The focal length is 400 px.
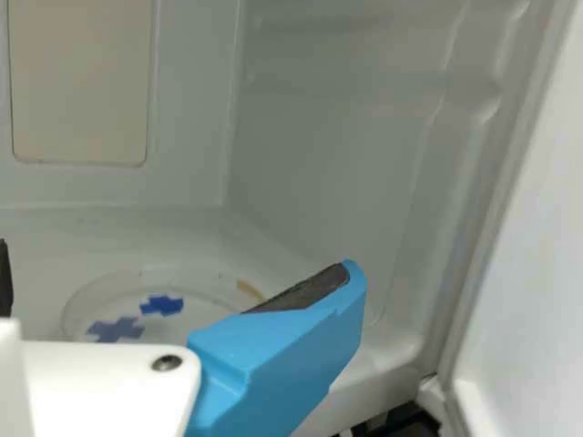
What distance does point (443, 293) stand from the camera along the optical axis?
8.73 inches

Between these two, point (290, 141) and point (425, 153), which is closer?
point (425, 153)

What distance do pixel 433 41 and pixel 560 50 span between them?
0.070 meters

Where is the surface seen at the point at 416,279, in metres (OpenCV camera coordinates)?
(0.070, 0.036, 0.230)

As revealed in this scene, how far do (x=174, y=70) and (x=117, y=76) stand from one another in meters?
0.049

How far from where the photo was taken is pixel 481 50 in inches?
7.65

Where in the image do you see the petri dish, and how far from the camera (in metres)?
(206, 297), 0.236 metres

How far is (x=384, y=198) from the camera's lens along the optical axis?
250mm

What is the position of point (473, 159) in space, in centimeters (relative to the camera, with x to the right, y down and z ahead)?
(9.0, -2.9, 20.1)

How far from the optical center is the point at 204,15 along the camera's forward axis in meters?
0.354

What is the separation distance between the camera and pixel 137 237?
1.125 ft

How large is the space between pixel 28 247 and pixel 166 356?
0.293 meters

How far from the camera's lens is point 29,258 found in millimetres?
287

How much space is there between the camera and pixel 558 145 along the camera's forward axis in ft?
0.514

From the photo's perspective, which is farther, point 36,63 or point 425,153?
point 36,63

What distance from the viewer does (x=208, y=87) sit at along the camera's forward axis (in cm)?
38.6

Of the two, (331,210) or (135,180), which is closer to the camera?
(331,210)

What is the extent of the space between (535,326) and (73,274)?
276 millimetres
